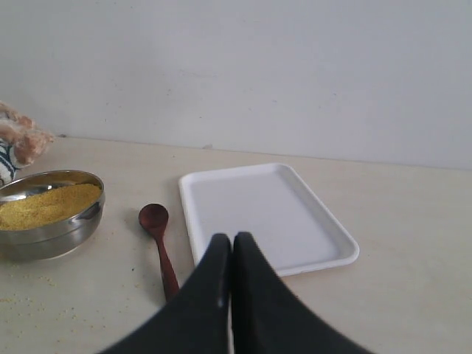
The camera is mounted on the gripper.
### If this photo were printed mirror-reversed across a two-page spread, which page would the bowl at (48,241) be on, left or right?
right

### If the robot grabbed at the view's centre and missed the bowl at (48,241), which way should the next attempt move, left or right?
left

